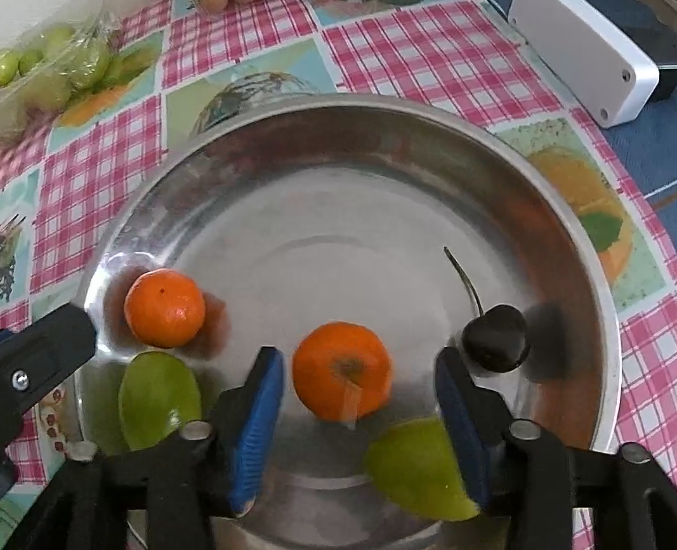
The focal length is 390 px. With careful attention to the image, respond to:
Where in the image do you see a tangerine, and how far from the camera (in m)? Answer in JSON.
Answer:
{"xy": [342, 370], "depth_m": 0.130}

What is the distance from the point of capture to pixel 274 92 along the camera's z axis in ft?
0.719

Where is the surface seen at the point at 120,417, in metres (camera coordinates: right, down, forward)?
(-0.092, 0.061, 0.137)

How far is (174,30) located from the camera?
0.919 feet

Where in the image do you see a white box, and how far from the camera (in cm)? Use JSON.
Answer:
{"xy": [584, 50], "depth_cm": 16.4}

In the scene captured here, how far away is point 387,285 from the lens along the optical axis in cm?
16.9

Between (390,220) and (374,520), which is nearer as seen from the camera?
(374,520)

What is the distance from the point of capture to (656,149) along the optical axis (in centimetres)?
16.9

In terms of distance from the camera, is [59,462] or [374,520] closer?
[374,520]

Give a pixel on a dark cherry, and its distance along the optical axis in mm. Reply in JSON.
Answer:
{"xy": [495, 346], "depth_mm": 134}

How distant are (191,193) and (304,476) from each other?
0.461 feet

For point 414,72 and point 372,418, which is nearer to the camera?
point 372,418

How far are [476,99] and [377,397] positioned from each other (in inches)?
6.70

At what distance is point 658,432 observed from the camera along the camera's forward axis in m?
0.121

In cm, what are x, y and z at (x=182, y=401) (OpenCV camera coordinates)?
(-6.1, 5.0, 13.8)

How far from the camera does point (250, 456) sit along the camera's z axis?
0.079 metres

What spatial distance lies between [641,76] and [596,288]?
0.128 m

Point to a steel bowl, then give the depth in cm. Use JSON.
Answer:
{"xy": [561, 215], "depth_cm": 13.2}

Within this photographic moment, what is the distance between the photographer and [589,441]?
4.11 inches

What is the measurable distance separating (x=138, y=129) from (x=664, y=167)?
341 millimetres

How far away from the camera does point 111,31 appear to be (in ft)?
0.818
